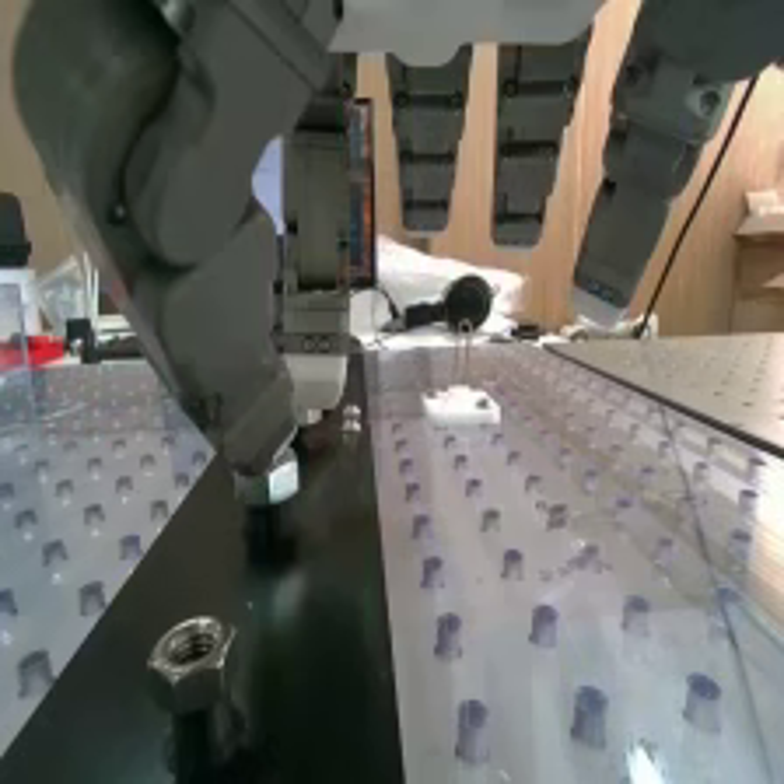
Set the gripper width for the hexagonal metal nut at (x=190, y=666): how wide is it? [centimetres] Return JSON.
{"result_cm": 1.3}
